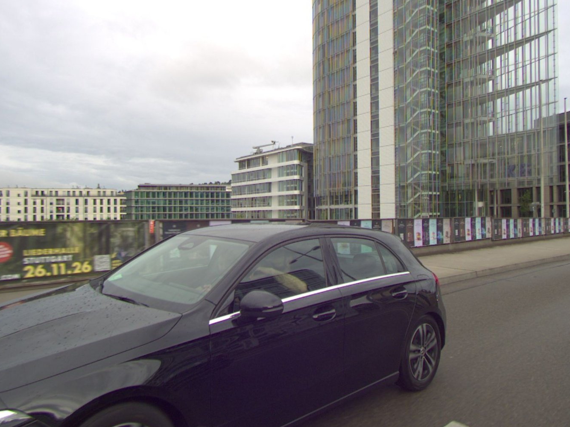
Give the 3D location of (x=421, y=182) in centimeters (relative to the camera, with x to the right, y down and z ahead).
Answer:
(2455, -547, 7861)

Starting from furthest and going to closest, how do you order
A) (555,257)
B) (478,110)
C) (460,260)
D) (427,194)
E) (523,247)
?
(478,110), (427,194), (523,247), (555,257), (460,260)

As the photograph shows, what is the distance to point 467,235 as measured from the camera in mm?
16362

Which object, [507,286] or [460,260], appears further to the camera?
[460,260]

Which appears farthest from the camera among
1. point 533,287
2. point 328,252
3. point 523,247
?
point 523,247

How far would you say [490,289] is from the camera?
8.77 meters

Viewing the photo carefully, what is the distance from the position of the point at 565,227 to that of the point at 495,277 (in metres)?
19.7

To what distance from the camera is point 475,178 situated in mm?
77810

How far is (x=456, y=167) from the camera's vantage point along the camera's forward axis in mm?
81799

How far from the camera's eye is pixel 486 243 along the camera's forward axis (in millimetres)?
17824

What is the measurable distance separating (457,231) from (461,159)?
70129mm

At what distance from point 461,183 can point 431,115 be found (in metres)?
13.3

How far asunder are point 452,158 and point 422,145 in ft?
23.7

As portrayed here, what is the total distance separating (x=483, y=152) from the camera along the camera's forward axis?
80.0 m

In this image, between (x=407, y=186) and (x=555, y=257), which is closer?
(x=555, y=257)

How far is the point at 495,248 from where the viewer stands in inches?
660

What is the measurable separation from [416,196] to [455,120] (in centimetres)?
1542

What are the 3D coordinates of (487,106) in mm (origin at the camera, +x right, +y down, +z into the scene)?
(36919, -18965, 80368)

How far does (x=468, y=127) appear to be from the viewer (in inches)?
3105

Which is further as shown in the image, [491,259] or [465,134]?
[465,134]

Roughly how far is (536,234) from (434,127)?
59583 mm

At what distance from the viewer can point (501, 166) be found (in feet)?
259

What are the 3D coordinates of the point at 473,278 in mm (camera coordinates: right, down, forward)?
(4351, 1441, 10179)
